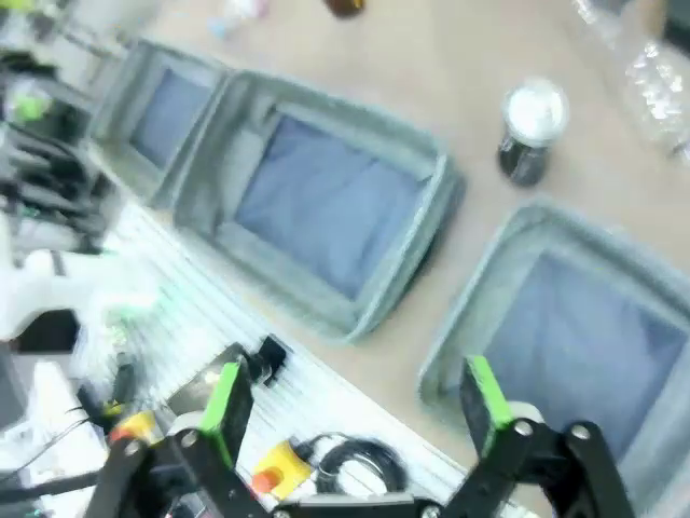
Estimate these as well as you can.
camera distance: the surface at x=522, y=30 less than the surface at x=55, y=213? Answer yes or no.
Answer:
yes
Find the depth of the surface at x=188, y=326. [cm] Roughly is fine. Digits only.
Answer:
73
does the surface at x=260, y=71 sit further than 58cm away from the lens
Answer yes or no.
Answer:
no
Quick check: how far is the surface at x=260, y=71 from the surface at x=259, y=18? [cm] Roughly is fine. Digits only.
Answer:
25
Answer this for the image: the surface at x=147, y=228 closer to the camera than the surface at x=259, y=18? Answer yes or no.
Answer:
no
Please tell me the depth of the surface at x=593, y=364 as seen from the camera. [cm] Roughly is fine. Digits only.
Answer:
34
